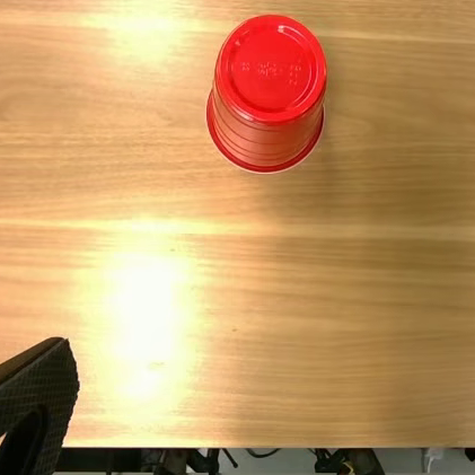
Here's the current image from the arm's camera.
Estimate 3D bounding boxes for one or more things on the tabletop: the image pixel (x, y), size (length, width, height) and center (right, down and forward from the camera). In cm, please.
red plastic cup: [265, 112], [7.6, 7.4, 11.2], [2.3, -8.5, 29.8] cm

